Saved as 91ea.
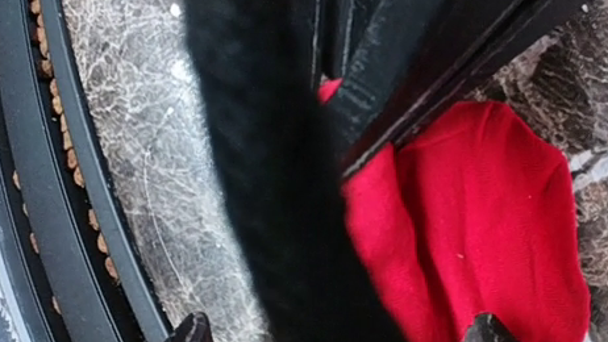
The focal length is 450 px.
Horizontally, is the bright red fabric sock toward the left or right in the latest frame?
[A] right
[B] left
A

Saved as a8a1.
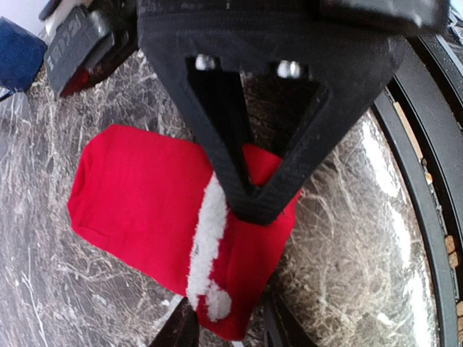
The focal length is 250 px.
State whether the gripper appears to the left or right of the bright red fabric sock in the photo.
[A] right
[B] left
A

